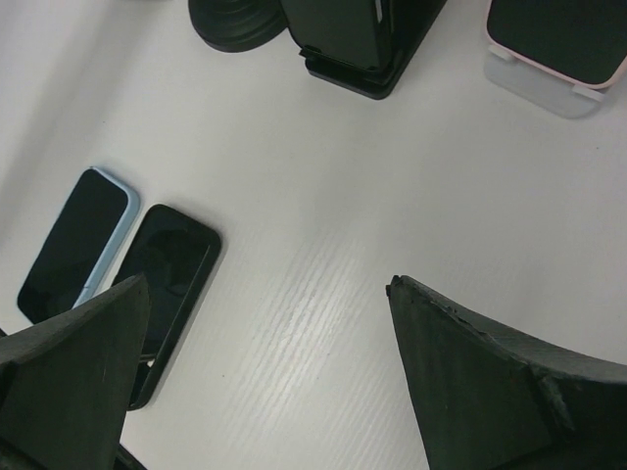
Who is nearer to the camera, the surface at (x=518, y=151) or the surface at (x=13, y=119)? -> the surface at (x=518, y=151)
Who is nearer to the camera, the surface at (x=530, y=209) or the black stand near (x=350, y=73)? -> the surface at (x=530, y=209)
Who is nearer to the camera, the surface at (x=590, y=267) or the surface at (x=409, y=183)? -> the surface at (x=590, y=267)
How distant is the black stand near (x=350, y=73) from the surface at (x=13, y=119)? -> 38.3 centimetres
